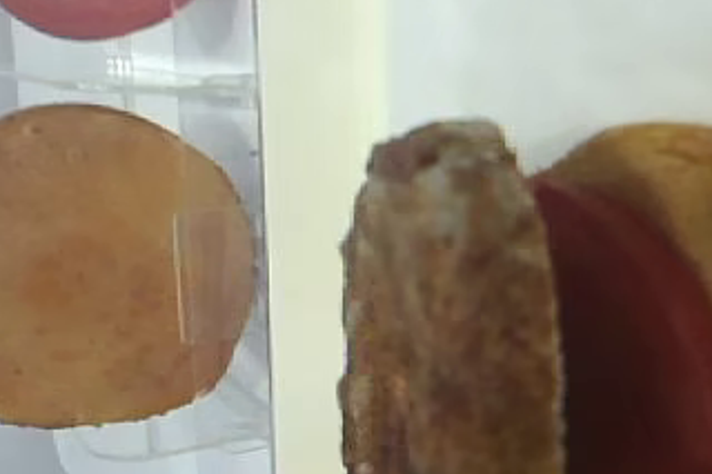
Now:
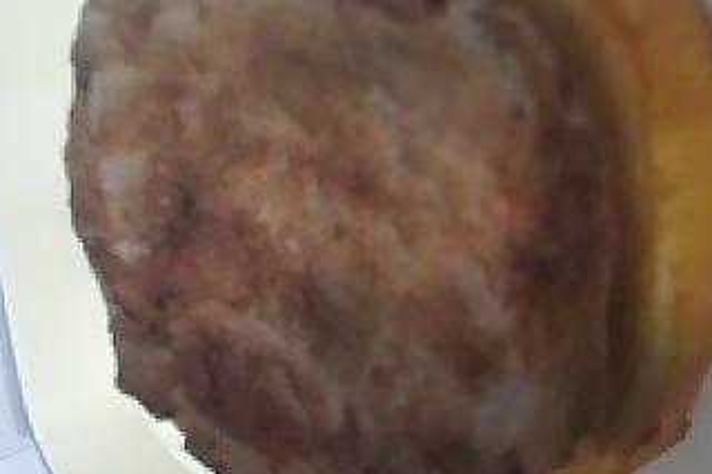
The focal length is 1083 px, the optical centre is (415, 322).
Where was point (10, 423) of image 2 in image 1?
out of view
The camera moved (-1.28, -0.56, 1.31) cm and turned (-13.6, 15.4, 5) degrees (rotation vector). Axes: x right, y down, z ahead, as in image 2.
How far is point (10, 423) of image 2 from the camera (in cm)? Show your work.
Same point in image 1: out of view, so can't triangulate
Depth by eye ~ 33.4 cm
